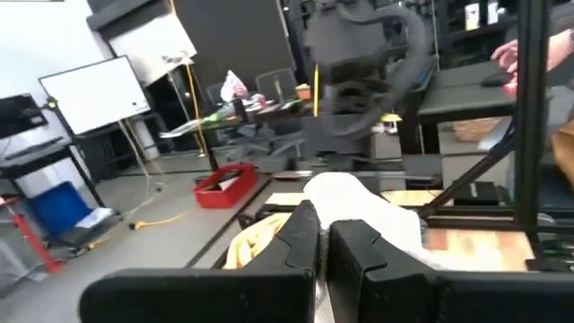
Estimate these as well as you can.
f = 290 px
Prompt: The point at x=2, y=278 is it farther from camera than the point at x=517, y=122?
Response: yes

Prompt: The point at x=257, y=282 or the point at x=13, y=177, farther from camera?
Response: the point at x=13, y=177

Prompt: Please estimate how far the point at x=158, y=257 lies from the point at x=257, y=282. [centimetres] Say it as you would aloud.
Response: two hundred ninety-one centimetres

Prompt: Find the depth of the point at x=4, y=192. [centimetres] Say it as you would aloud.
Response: two hundred eighty-four centimetres

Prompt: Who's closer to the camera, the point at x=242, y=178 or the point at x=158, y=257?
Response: the point at x=158, y=257

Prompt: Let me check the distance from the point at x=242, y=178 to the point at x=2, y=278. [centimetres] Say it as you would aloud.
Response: two hundred fifty-nine centimetres

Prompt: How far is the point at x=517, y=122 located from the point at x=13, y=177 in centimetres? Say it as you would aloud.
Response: three hundred eighty-three centimetres

